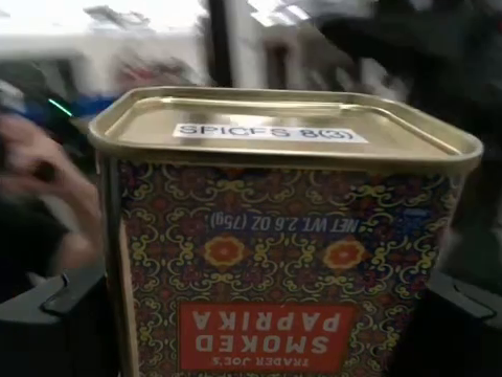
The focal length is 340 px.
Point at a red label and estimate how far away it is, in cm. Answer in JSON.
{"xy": [245, 336], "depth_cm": 7.1}
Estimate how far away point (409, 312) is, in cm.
7.1
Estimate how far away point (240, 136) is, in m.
0.064
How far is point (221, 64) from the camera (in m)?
0.556
